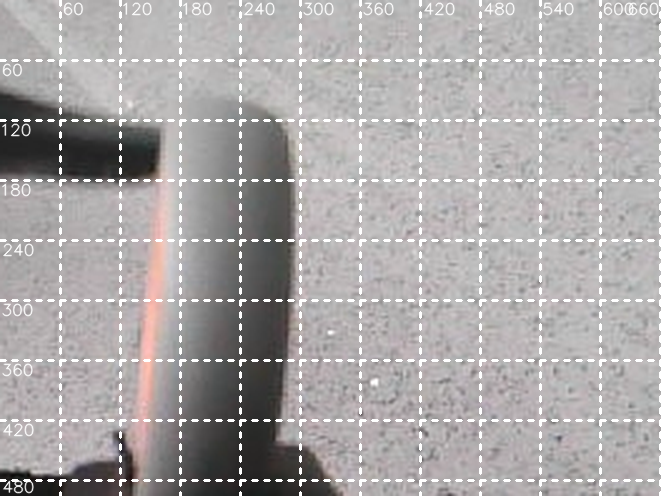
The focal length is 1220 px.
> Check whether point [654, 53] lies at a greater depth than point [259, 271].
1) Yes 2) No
1)
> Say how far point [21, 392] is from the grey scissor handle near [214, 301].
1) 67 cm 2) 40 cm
1)
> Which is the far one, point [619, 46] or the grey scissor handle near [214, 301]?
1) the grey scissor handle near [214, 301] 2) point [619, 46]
2)
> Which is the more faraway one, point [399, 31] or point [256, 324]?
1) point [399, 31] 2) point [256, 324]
1)
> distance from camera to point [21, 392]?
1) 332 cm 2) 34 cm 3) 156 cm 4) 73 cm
4)
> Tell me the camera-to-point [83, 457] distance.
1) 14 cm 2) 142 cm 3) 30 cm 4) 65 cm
4)
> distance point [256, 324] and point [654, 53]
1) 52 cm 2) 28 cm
1)
